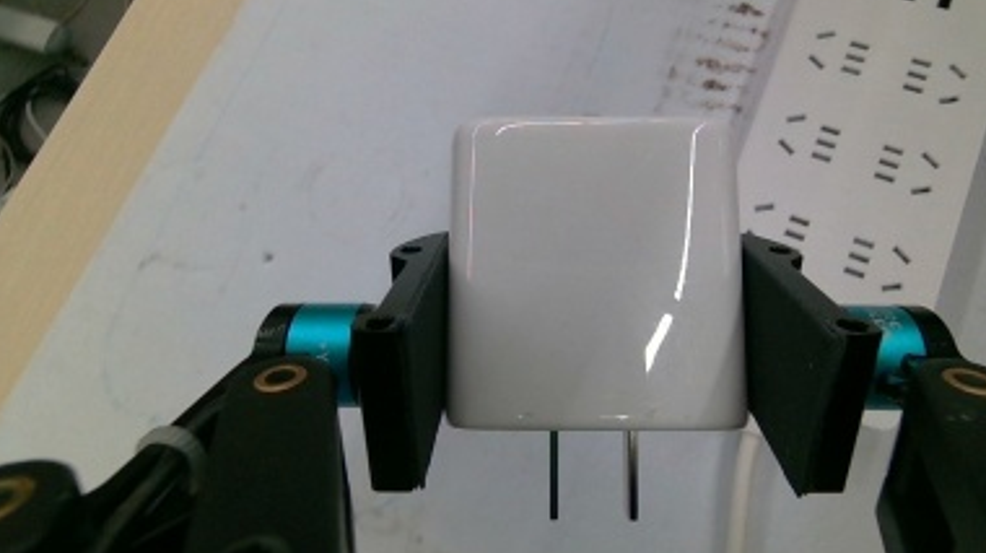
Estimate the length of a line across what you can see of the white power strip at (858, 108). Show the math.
True size ≈ 8.8 cm
Endpoints: (762, 80), (981, 145)
Apparent size = √((981 - 762)² + (145 - 80)²) = 228 px
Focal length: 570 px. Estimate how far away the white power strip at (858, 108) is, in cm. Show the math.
Depth = focal length × true size / apparent size = 570 × 8.8 / 228 = 22.0 cm
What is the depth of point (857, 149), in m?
0.227
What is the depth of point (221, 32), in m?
0.335
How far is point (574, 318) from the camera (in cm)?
7.8
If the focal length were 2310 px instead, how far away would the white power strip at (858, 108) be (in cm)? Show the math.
Depth = focal length × true size / apparent size = 2310 × 8.8 / 228 = 89.2 cm
